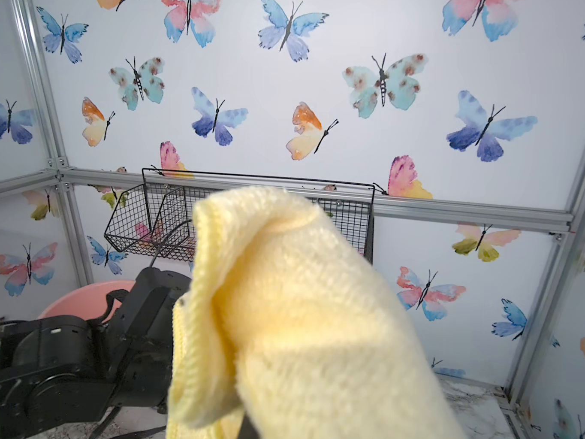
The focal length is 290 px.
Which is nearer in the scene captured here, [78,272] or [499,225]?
[499,225]

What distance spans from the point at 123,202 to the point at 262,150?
1.372ft

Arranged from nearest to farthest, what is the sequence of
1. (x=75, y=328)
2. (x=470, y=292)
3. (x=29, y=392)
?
1. (x=29, y=392)
2. (x=75, y=328)
3. (x=470, y=292)

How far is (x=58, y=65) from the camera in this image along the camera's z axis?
2.208ft

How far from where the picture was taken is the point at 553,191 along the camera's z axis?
56.2 cm

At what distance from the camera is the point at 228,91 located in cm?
61.8

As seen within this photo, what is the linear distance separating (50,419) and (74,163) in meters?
0.737

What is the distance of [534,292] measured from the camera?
0.629 metres

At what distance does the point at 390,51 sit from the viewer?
0.538 meters

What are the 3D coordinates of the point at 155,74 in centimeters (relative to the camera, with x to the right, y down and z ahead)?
(-31.4, -30.9, 63.7)

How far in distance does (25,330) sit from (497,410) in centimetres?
82.3

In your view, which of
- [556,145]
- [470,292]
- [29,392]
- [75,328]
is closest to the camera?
[29,392]

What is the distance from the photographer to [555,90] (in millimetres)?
511

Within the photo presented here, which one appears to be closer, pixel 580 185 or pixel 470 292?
pixel 580 185

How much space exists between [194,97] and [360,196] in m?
0.423

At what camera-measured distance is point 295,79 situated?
0.585 m

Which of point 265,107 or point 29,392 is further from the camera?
point 265,107

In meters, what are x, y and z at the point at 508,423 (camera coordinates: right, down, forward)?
(0.435, 0.385, 0.612)

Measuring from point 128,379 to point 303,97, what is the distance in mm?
530

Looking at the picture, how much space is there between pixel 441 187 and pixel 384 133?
0.156 metres

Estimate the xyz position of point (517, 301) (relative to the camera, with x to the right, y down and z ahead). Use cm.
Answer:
(47.8, 16.3, 64.2)

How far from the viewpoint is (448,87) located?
0.540 metres

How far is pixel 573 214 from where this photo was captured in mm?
548
